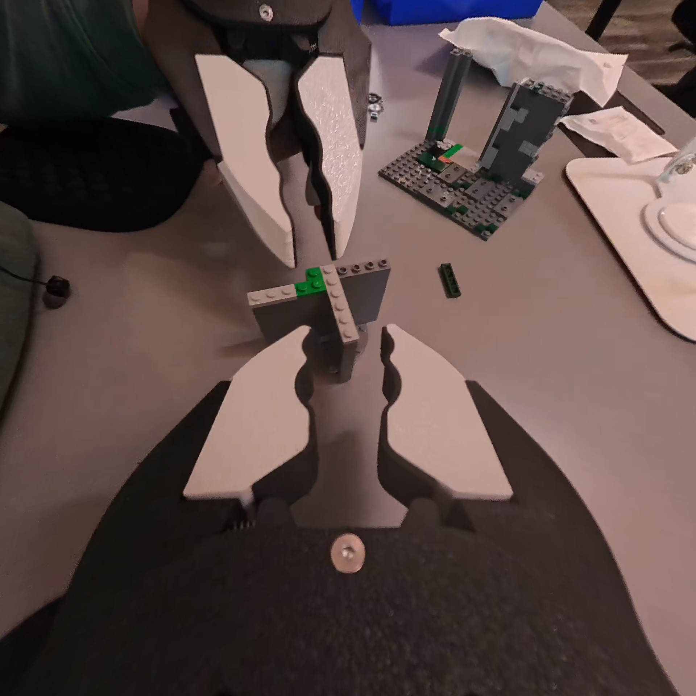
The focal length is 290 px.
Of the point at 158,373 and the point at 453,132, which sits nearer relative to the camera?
the point at 158,373

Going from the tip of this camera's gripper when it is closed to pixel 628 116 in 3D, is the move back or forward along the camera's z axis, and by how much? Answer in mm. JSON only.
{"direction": "forward", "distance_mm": 216}

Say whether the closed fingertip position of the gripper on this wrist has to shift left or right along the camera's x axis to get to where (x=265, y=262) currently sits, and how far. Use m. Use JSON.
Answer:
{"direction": "left", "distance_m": 0.068}

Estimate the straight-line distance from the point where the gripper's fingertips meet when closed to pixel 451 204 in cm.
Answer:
21.0

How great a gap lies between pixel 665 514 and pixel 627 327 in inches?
5.28

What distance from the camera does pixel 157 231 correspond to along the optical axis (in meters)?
0.25

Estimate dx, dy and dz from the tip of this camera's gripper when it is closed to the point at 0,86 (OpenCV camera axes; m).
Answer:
(-0.264, -0.190, 0.078)

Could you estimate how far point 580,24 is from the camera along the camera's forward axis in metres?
2.29

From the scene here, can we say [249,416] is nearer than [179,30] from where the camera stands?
Yes

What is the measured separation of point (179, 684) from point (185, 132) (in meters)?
0.19

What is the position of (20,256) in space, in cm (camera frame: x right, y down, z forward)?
(-22.6, -6.3, 20.1)

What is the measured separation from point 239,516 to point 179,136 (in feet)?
1.15

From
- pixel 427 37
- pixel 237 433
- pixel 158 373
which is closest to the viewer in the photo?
pixel 237 433

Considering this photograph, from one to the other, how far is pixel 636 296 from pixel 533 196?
13.3 centimetres

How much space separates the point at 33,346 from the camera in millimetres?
199

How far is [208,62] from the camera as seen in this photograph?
0.409ft

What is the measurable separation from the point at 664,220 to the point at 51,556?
1.701 ft

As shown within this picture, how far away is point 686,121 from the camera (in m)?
0.38

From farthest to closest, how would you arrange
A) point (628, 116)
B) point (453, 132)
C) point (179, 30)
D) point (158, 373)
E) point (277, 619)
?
point (628, 116) → point (453, 132) → point (158, 373) → point (179, 30) → point (277, 619)

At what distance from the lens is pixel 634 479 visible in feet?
0.60

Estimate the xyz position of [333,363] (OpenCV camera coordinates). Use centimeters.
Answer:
(-1.0, 1.1, 20.4)

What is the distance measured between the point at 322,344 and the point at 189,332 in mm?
98

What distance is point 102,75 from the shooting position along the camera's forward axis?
21.7 cm

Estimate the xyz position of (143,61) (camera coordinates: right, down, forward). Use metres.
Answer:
(-0.146, -0.204, 0.208)

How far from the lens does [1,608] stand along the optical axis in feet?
0.46

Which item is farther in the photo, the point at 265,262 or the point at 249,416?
the point at 265,262

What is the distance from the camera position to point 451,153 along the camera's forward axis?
309 millimetres
